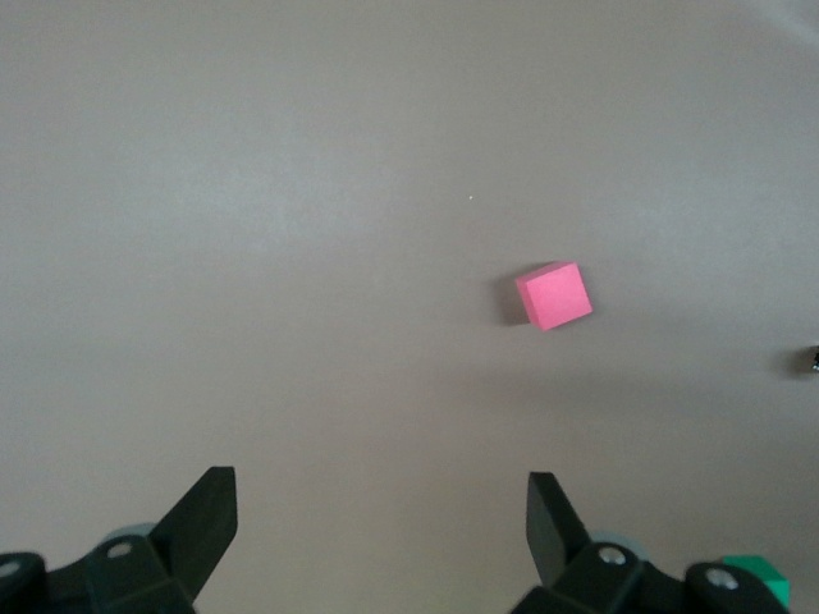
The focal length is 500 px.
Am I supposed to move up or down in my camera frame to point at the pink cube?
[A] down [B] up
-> B
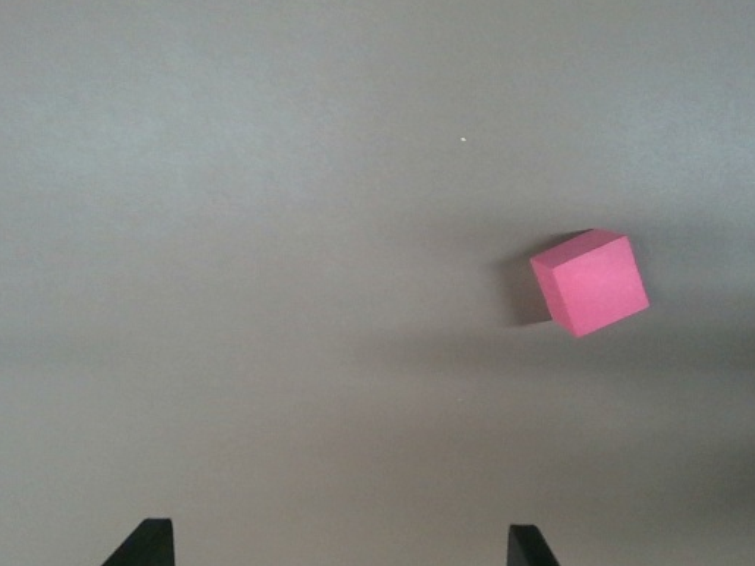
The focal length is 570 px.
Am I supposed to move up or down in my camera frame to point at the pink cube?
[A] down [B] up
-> B
